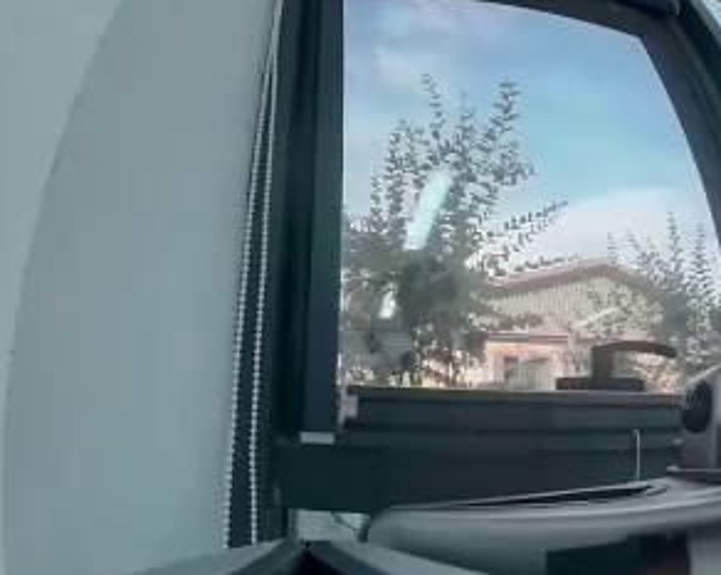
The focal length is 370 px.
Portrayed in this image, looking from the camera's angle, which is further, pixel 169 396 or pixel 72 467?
pixel 169 396

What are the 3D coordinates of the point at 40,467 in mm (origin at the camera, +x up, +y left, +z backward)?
(-52, 97, -79)

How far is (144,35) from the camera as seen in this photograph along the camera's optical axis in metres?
0.147

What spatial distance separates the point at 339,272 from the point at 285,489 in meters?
0.218

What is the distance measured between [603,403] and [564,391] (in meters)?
0.046

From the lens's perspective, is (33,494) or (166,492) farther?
(166,492)

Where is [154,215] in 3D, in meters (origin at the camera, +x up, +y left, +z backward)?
(0.038, 0.098, -0.166)

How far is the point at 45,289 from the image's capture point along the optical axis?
9.1cm

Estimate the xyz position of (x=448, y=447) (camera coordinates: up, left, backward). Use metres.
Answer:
(-0.144, -0.085, -0.323)

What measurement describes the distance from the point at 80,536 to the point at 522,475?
353mm

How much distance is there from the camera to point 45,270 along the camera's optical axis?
0.301ft

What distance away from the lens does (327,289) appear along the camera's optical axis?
36.6cm

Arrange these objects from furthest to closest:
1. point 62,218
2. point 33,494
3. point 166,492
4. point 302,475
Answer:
point 302,475 > point 166,492 > point 62,218 > point 33,494

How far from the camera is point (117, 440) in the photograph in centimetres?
12.3

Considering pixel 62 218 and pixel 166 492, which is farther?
pixel 166 492

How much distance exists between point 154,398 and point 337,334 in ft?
0.683

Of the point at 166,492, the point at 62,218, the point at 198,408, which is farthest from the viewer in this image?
the point at 198,408

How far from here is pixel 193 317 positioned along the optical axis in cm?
21.5

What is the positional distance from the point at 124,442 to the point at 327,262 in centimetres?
27.1

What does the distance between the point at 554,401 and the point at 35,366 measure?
0.399m

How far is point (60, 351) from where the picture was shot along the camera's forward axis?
0.096 metres

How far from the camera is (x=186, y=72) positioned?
19.7 centimetres

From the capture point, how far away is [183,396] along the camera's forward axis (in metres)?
0.193
